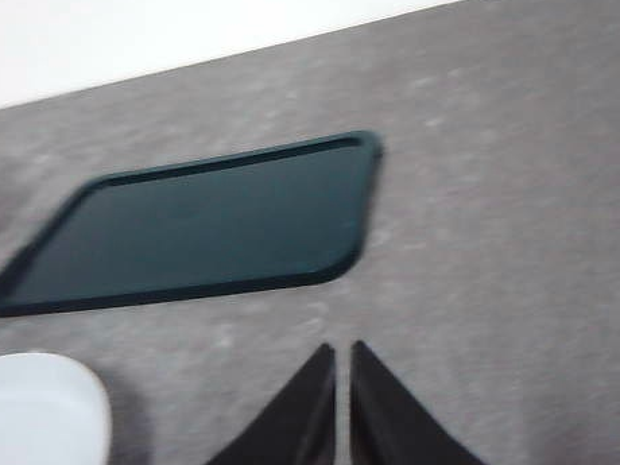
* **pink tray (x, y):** Pink tray not visible
